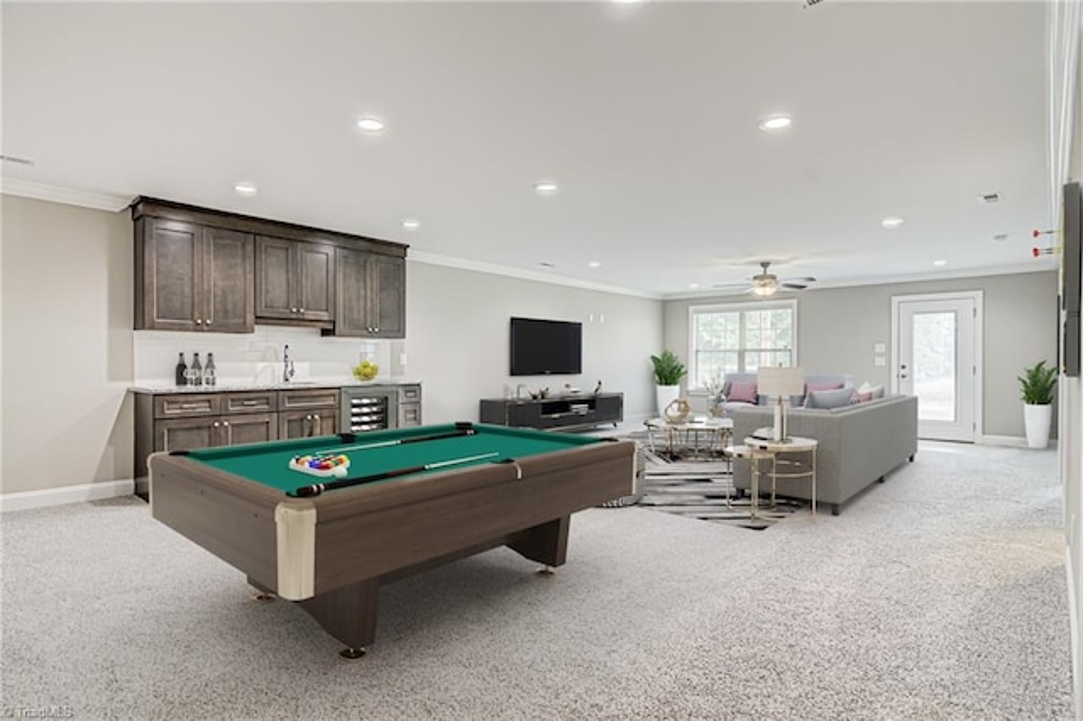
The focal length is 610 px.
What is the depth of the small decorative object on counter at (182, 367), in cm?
521.5
